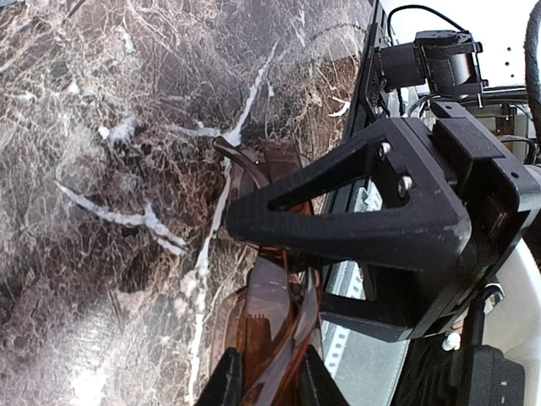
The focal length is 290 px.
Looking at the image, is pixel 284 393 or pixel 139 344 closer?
pixel 284 393

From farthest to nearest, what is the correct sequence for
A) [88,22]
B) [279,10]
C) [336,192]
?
[336,192] → [279,10] → [88,22]

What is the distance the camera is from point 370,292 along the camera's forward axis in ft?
0.424

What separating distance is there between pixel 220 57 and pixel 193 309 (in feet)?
0.489

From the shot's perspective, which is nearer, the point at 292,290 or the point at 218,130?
the point at 292,290

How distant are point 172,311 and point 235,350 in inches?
2.62

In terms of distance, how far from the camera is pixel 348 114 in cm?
29.3

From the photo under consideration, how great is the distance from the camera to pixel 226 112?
0.168 meters

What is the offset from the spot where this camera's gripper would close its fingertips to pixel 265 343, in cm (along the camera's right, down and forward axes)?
(-0.2, -0.9, -0.6)

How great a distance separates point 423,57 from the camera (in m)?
0.291

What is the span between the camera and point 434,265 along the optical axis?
0.080 m

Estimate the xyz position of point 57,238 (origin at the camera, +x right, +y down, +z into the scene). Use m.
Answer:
(-0.084, 0.014, 0.098)

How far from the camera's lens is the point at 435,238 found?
0.073 m

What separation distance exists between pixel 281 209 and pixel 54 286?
3.95 inches

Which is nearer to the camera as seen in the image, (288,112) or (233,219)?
(233,219)

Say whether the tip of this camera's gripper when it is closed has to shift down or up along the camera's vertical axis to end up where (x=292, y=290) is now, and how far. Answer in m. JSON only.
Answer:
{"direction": "up", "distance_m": 0.023}

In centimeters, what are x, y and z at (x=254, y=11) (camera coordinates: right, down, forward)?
(-0.6, -14.3, 18.4)

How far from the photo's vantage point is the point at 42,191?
0.093 meters

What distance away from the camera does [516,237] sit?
0.071 meters

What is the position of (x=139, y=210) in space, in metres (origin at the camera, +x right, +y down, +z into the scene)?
(-0.058, 0.003, 0.127)

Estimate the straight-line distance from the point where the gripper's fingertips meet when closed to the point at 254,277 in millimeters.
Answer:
30

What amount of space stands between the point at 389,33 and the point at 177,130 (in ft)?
1.453

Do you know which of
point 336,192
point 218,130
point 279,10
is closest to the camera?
point 218,130

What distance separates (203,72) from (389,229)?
0.132 metres

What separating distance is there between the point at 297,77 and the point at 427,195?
17.7cm

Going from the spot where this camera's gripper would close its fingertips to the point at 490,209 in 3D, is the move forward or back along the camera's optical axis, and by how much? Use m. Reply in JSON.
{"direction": "back", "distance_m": 0.018}

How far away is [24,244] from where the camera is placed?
0.286 ft
